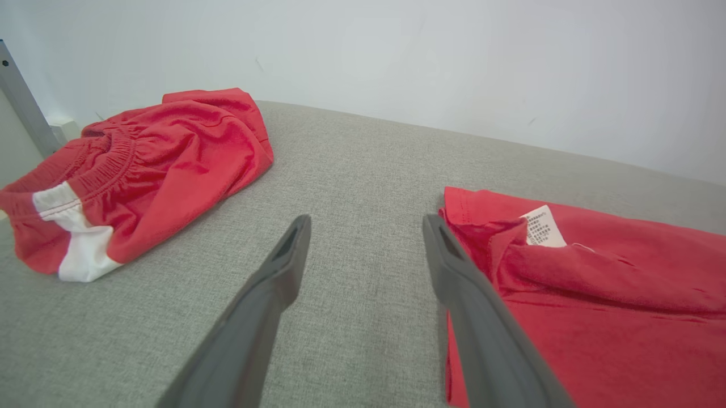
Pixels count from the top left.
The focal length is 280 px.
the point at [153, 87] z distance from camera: 0.618 m.
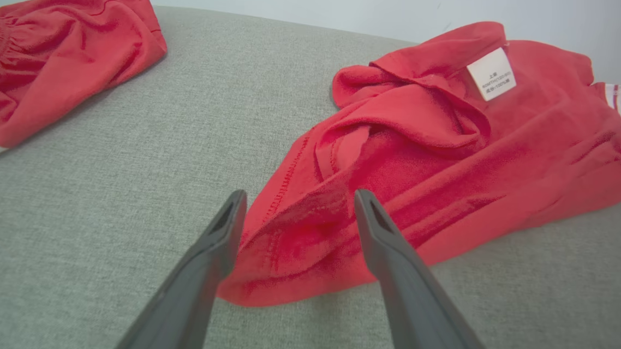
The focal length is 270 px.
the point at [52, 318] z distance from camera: 0.104 m.
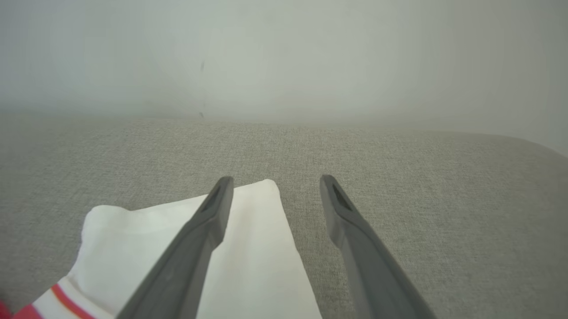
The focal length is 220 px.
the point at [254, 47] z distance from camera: 0.311 m.
